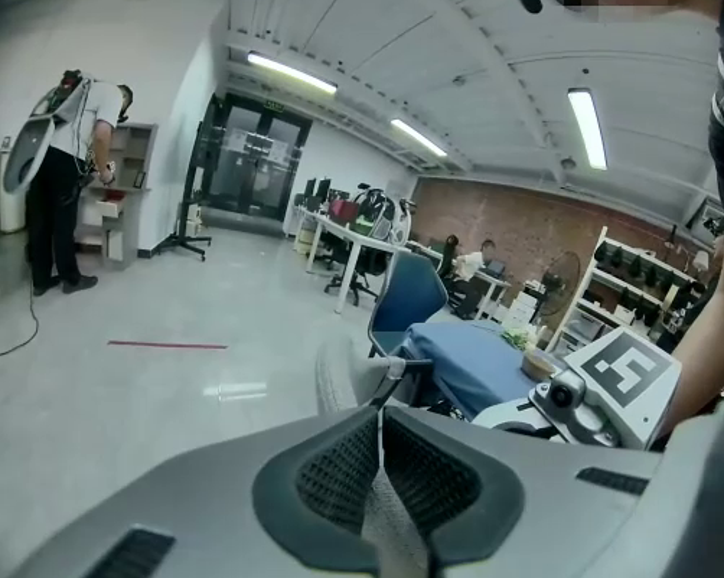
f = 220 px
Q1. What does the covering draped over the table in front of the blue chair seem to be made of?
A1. Fabric or cloth

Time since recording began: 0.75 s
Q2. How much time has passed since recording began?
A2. 0.75 seconds have passed since recording began.

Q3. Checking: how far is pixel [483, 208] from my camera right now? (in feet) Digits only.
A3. 12.9

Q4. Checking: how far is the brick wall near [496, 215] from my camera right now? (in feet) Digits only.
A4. 12.1

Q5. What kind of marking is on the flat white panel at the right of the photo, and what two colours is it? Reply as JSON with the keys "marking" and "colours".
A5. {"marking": "square fiducial marker", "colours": ["black", "white"]}

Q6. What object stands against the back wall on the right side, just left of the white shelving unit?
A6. It is a standing electric fan.

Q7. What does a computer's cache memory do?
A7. It keeps frequently used data close to the processor so that it can be accessed quickly.

